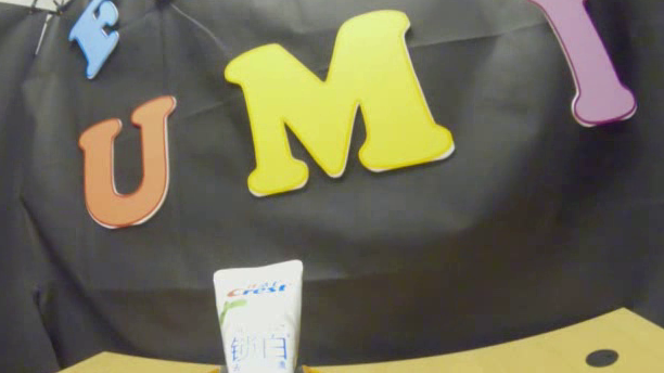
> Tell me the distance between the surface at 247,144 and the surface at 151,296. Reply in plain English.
Straight line: 0.390 m.
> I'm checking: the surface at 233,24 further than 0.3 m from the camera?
yep
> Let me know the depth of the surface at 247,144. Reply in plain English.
0.622 m or so.
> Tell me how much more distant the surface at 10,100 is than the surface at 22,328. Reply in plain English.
About 0.166 m.
